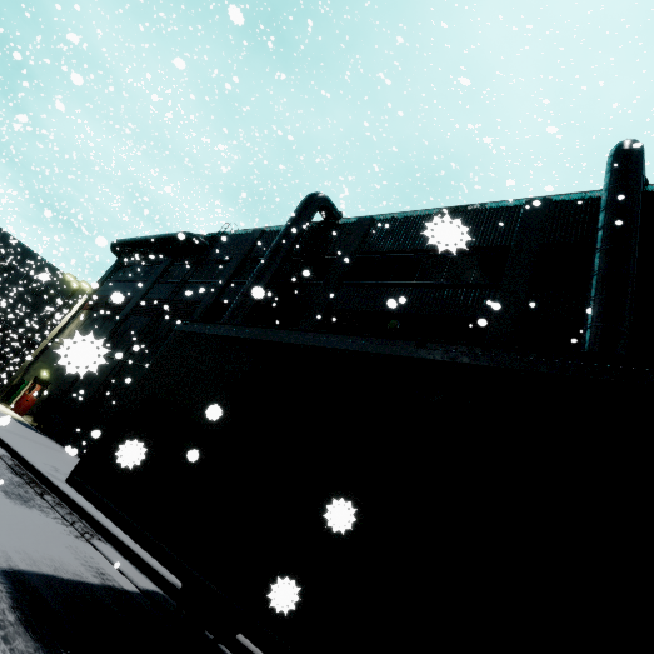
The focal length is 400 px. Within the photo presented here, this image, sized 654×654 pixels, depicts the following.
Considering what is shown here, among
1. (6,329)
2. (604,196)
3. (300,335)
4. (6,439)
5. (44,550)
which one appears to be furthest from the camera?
(6,329)

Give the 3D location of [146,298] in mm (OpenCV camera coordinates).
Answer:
(-11779, -2085, 27297)

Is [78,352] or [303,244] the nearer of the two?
[78,352]

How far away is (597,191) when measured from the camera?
1313 cm

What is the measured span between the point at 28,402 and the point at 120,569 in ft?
80.1

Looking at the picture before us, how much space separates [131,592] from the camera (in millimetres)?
7157

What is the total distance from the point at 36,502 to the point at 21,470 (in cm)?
285

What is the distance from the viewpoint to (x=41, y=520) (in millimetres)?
8702

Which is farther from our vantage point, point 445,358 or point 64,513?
point 64,513

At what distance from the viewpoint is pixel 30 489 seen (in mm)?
10825

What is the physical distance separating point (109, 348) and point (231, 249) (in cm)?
956

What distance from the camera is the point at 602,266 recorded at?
971 centimetres

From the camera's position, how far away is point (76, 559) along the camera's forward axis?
7.46 m

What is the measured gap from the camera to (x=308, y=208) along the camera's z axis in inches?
784

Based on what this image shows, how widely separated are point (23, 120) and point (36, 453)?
12.7m

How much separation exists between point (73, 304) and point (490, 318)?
57.6 metres

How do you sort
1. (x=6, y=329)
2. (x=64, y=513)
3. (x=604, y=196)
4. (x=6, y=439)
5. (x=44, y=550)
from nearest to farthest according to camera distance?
(x=44, y=550) < (x=64, y=513) < (x=604, y=196) < (x=6, y=439) < (x=6, y=329)

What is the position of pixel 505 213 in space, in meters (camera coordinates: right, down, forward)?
(7.10, -4.57, 15.10)

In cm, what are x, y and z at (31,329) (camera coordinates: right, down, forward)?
(-3619, -7, 5226)

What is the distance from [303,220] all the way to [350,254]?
10.7ft

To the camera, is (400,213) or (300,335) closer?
(300,335)

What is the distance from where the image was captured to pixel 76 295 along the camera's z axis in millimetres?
55491

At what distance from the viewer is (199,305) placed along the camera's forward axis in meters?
22.7
